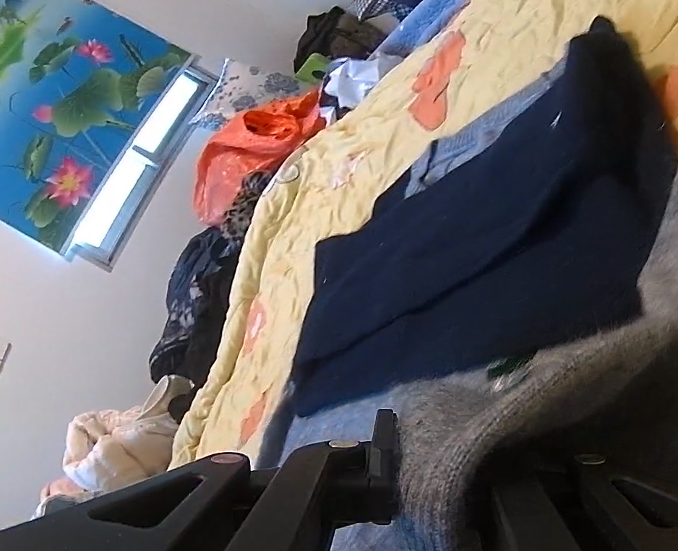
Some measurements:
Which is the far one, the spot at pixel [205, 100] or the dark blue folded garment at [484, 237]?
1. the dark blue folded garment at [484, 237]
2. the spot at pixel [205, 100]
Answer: 2. the spot at pixel [205, 100]
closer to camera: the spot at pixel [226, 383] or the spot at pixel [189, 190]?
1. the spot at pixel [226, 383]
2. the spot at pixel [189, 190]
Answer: 1. the spot at pixel [226, 383]
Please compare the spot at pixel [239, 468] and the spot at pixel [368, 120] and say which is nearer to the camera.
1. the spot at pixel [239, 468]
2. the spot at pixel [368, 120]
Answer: 1. the spot at pixel [239, 468]
